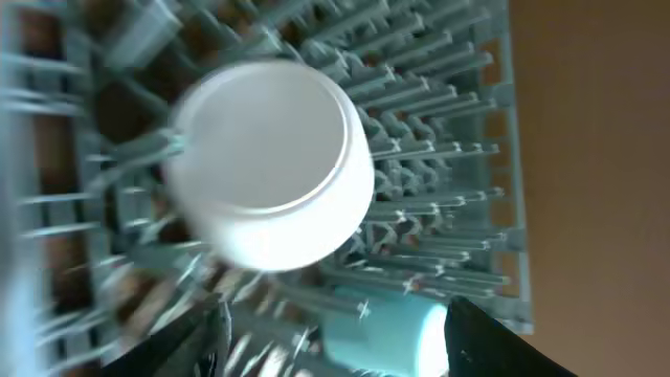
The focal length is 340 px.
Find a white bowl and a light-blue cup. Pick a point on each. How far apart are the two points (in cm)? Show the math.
White bowl: at (267, 167), depth ≈ 15.6 cm
Light-blue cup: at (382, 330), depth ≈ 24.6 cm
Gap across the image ≈ 13.1 cm
Depth gap = 24.6 - 15.6 = 9.0 cm
Total distance = √(gap across the image² + depth gap²) = √(13.1² + 9.0²) = 15.9 cm
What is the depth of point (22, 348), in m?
0.155
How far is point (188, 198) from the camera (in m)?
0.147
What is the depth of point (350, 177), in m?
0.169
